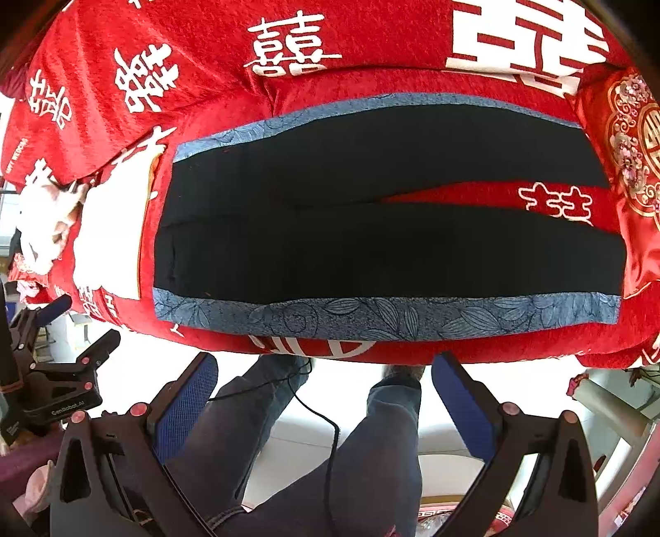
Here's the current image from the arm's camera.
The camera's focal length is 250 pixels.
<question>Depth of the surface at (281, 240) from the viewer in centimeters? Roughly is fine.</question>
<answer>34</answer>
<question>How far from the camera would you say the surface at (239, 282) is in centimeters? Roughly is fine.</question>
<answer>36</answer>
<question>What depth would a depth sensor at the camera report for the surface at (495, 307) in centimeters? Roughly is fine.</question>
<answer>27</answer>
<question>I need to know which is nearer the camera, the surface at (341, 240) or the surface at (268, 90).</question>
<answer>surface at (341, 240)</answer>
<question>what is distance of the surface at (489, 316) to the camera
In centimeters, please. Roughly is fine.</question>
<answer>27</answer>
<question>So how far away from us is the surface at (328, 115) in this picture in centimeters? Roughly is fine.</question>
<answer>34</answer>
